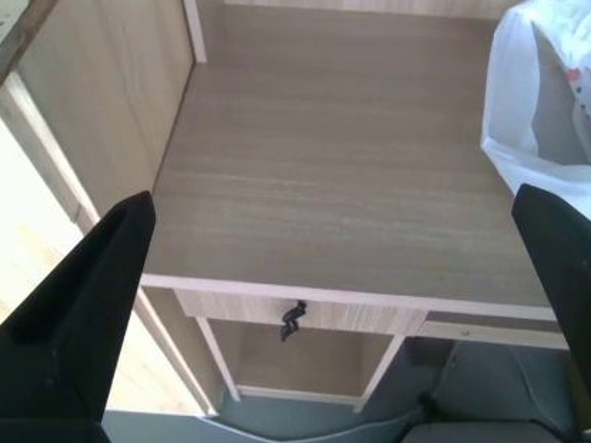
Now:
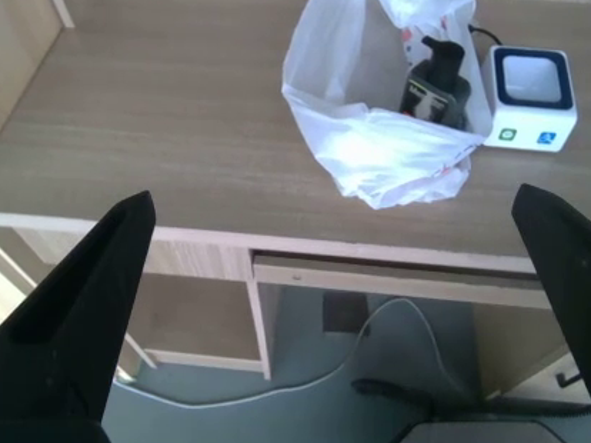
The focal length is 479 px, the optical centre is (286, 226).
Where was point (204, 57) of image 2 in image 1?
[353, 96]
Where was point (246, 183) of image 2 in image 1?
[434, 241]
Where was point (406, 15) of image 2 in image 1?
[578, 54]
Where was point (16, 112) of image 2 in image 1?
[167, 158]
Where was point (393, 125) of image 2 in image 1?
out of view
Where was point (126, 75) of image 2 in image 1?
[274, 115]
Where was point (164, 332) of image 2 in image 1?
[253, 366]
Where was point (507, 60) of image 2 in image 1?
out of view
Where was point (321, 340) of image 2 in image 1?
[408, 371]
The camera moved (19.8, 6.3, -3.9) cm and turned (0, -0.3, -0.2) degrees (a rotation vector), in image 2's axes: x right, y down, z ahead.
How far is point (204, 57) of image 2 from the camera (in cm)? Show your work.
Same point in image 1: (353, 96)
Lens distortion: small
Corrected for the turn = (353, 96) rotated by (0, 0.3, 0.2) degrees = (356, 96)
Shift in x = 356 - 204 = 152 px
Pixels from centre = 356 - 286 = 70 px
Depth = (focal length * move right - pixels from centre * move ahead) / shift = (479 * 19.8 - 70 * (-3.9)) / 152 = (9484.2 - (-273)) / 152 = 9757.2 / 152 = 64.2 cm
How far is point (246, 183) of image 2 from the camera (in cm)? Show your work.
Same point in image 1: (434, 241)
Lens distortion: small
Corrected for the turn = (434, 241) rotated by (0, 0.3, 0.2) degrees = (437, 242)
Shift in x = 437 - 246 = 191 px
Pixels from centre = 437 - 286 = 151 px
Depth = (focal length * move right - pixels from centre * move ahead) / shift = (479 * 19.8 - 151 * (-3.9)) / 191 = (9484.2 - (-588.9)) / 191 = 10073.1 / 191 = 52.7 cm
